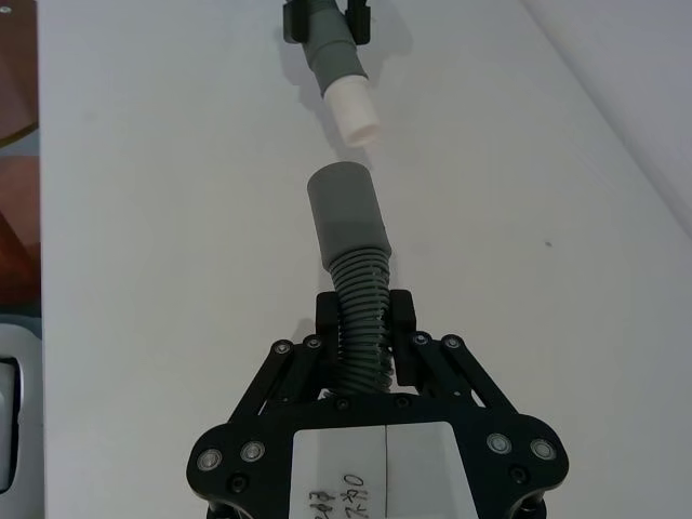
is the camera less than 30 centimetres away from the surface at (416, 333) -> yes
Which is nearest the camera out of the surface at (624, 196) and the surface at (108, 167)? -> the surface at (108, 167)
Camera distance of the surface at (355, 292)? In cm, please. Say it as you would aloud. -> sixteen centimetres
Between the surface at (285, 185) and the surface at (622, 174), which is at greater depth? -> the surface at (622, 174)
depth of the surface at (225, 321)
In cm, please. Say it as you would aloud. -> twenty-five centimetres
